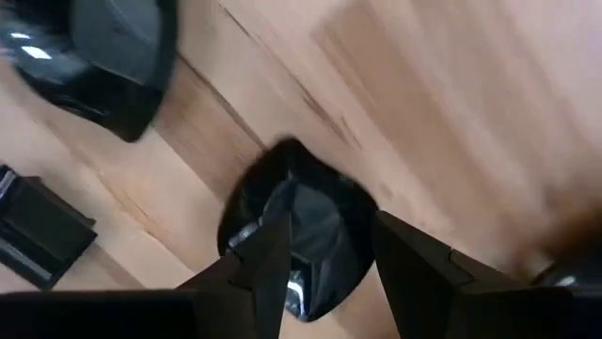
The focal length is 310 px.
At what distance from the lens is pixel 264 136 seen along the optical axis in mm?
171

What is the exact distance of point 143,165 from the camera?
180 mm

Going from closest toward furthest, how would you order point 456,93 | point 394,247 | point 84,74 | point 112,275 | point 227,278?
1. point 227,278
2. point 394,247
3. point 84,74
4. point 456,93
5. point 112,275

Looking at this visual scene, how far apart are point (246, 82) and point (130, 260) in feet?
0.468

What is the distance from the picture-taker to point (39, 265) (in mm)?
196

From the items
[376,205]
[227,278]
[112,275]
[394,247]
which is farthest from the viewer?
[112,275]

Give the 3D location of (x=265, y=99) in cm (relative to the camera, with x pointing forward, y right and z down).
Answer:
(16.4, -2.1, -3.8)

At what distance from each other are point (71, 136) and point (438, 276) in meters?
0.204

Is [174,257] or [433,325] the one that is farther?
[174,257]

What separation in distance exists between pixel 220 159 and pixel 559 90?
0.606ft

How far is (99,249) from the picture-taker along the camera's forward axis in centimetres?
20.0

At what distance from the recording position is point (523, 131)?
0.162 metres

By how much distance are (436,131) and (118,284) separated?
0.229 m

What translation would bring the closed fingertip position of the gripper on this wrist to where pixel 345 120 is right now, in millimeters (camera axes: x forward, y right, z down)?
(56, 12, -46)

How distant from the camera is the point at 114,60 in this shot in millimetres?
132

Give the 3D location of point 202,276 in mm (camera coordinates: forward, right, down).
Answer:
(62, -21, 22)

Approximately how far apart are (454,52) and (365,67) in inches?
1.77

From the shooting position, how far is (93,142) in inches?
6.96

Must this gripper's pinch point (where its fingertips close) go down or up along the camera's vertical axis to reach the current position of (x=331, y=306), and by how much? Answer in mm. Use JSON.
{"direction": "down", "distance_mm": 63}

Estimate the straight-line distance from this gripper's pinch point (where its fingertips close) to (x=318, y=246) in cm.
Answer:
6.9

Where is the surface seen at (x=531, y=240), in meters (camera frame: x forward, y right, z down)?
(0.183, 0.138, 0.043)

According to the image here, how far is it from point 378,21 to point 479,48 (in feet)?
0.172

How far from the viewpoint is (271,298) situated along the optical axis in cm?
7.3

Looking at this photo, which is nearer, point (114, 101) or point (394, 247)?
point (394, 247)

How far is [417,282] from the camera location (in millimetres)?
72

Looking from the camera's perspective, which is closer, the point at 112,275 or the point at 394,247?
the point at 394,247

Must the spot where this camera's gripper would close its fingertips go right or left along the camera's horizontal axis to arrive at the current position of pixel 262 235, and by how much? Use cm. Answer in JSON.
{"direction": "left", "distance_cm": 2.2}
